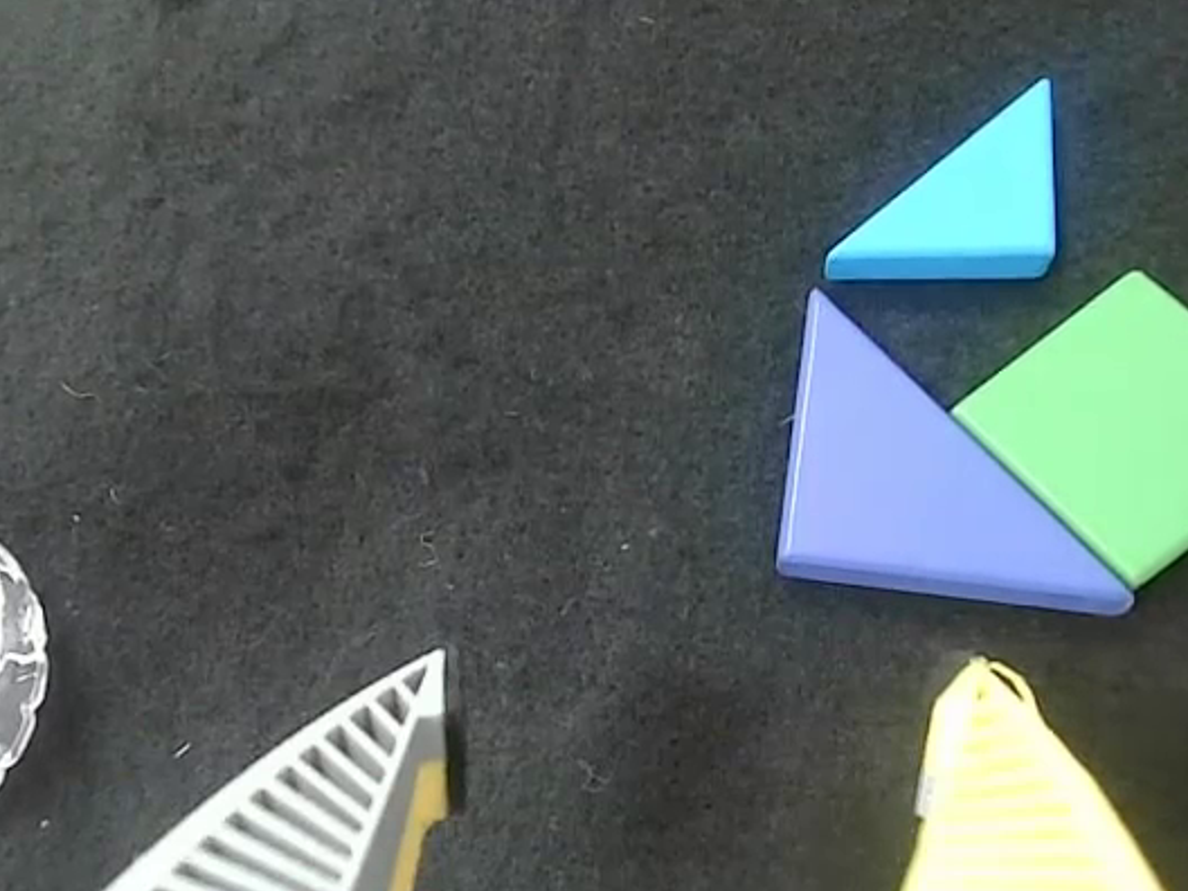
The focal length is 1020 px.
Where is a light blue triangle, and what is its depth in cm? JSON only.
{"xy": [970, 201], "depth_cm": 16.2}
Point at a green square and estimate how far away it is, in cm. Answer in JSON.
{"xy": [1117, 426], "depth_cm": 14.3}
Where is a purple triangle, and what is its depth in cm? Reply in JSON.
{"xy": [892, 505], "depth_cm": 14.7}
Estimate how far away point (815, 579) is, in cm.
15.5
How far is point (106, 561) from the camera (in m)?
0.18
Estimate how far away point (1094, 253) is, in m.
0.16
